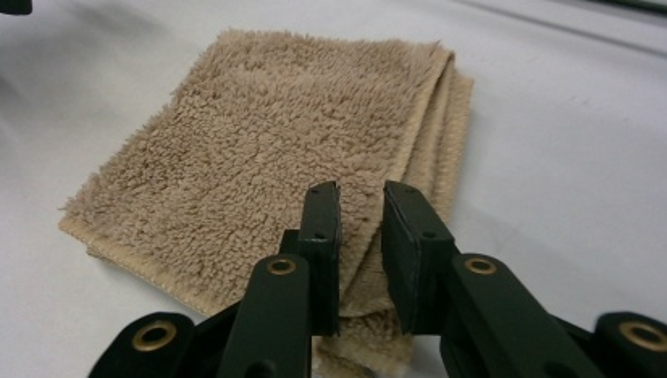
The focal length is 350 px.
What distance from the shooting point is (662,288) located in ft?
0.34

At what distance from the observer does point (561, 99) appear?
144mm

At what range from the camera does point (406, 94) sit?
0.413ft

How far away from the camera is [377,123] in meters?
0.12

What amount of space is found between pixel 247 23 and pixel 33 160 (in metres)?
0.14

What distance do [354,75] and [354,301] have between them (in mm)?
94

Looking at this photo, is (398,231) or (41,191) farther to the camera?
(41,191)

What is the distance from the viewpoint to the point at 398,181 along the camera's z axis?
101 millimetres

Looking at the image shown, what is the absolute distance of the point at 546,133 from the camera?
0.14m

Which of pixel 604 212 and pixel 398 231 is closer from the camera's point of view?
pixel 398 231

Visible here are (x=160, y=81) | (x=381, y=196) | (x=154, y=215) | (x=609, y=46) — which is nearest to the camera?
(x=381, y=196)

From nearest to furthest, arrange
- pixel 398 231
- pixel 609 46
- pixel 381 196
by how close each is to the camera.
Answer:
pixel 398 231
pixel 381 196
pixel 609 46

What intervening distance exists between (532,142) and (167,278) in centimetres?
13.7

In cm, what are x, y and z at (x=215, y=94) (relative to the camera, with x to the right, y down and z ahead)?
(-5.6, -4.5, 16.4)

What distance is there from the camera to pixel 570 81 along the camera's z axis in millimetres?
148

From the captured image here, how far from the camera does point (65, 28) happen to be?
0.26m

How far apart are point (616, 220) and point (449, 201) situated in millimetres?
56

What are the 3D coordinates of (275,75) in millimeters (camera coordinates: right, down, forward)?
(-27, -53, 162)

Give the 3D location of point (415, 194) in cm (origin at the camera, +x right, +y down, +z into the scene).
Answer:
(2.0, 0.1, 8.7)

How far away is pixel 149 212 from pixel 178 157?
29 millimetres

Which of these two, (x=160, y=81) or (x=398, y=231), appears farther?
(x=160, y=81)

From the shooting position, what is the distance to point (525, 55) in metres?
0.16
